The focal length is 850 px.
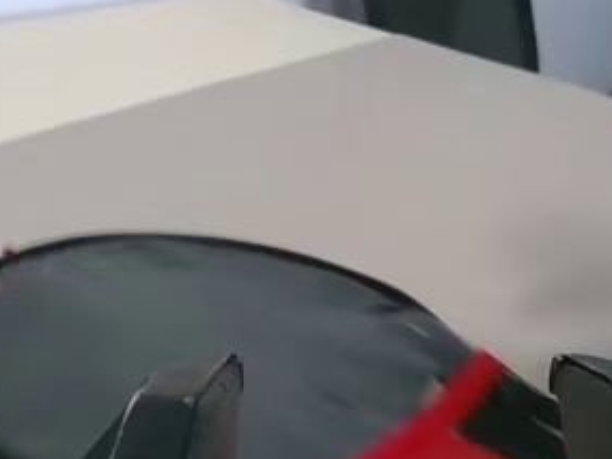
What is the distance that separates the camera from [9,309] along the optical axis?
1.002 feet

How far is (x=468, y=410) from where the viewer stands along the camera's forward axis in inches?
10.80

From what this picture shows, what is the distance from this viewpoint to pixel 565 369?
0.344 feet

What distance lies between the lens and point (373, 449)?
25.3 centimetres

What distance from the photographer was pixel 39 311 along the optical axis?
0.306 m

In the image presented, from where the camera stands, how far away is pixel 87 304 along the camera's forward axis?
315 millimetres

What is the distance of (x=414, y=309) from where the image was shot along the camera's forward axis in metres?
0.339

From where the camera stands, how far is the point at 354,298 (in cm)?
34.1
